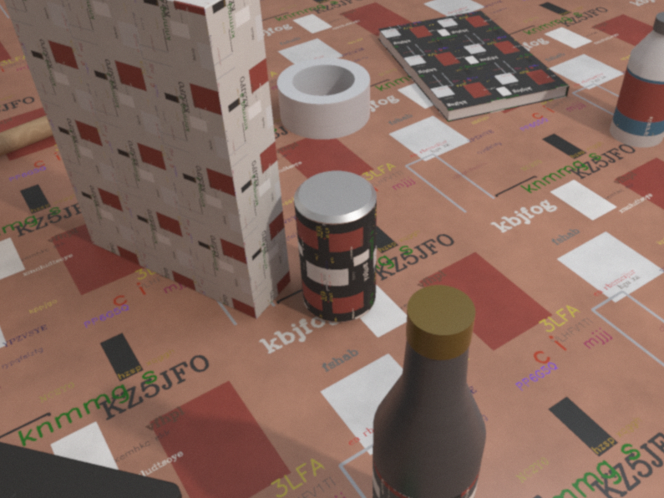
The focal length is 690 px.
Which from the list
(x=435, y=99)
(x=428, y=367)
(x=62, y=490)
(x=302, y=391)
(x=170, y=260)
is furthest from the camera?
(x=435, y=99)

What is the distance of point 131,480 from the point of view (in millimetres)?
490

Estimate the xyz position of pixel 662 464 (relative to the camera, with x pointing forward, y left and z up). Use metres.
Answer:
(0.496, -0.238, -0.155)

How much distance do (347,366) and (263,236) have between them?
0.422 ft

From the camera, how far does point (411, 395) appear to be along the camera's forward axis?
1.088ft

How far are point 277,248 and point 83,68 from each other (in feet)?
0.697

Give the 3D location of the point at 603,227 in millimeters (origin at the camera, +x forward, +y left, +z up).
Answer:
(687, -270, 21)

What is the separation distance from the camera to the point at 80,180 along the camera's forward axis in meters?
0.633

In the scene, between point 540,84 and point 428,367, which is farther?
point 540,84

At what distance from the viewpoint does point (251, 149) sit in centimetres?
51.7

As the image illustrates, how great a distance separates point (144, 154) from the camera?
55.3 centimetres

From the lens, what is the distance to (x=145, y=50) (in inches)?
18.69

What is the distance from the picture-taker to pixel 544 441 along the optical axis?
514mm

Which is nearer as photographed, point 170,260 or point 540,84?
point 170,260

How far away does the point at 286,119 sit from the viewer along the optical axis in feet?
2.725

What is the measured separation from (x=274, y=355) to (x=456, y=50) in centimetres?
55.3

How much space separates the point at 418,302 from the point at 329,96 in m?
0.534

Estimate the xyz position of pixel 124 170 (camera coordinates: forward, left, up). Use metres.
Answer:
(0.583, 0.176, 0.066)

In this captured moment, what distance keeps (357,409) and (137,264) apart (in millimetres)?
272

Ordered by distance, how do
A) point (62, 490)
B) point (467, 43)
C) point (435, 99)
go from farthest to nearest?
point (467, 43), point (435, 99), point (62, 490)

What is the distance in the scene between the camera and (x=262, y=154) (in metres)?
0.532

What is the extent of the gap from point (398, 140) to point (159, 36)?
40.5cm

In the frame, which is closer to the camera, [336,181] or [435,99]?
[336,181]
